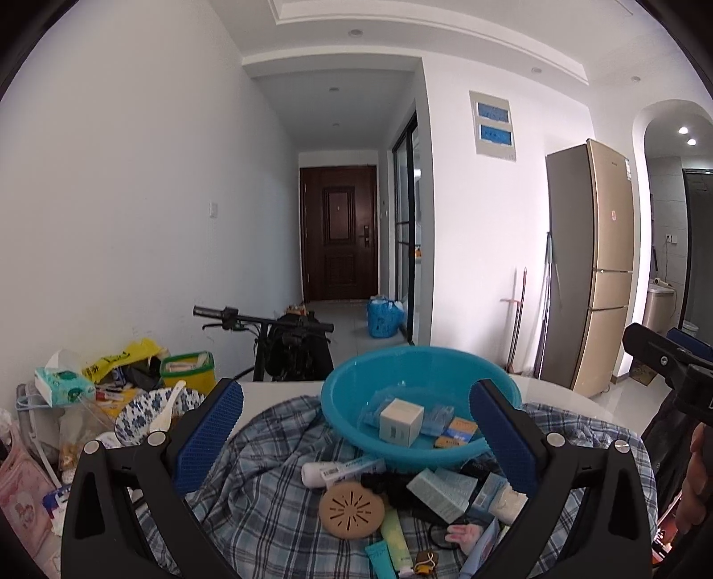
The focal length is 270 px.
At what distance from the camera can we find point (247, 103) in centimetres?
154.2

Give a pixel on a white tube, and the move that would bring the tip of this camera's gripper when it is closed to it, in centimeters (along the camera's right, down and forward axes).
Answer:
(315, 474), offset (-5.6, 20.5, 19.0)

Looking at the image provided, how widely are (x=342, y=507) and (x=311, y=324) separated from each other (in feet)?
2.35

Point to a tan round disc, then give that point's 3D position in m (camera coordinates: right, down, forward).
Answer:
(352, 508), at (-0.005, 0.259, 0.270)

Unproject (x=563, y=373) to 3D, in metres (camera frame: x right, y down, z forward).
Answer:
(1.476, 0.518, 1.493)

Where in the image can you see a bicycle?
(276,339)

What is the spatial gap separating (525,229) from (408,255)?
4.249 feet

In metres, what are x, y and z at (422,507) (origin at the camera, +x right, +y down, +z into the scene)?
(0.086, 0.266, 0.272)

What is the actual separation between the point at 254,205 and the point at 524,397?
83.57 inches

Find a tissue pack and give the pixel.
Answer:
(62, 385)

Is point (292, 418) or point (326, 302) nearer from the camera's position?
point (292, 418)

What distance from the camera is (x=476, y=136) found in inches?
56.96

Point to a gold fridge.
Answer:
(592, 267)

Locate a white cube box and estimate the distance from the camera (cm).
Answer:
(400, 421), 41.4 cm

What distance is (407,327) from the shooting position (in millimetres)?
2877

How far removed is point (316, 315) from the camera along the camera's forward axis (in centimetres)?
380.7

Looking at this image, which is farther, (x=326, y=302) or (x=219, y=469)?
(x=326, y=302)

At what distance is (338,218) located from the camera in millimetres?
4203

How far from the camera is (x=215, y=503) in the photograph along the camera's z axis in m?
0.26

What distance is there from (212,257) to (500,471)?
58.98 inches

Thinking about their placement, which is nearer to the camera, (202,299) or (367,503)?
(367,503)

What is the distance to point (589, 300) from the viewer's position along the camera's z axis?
1.25m

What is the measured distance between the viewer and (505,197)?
154.7cm
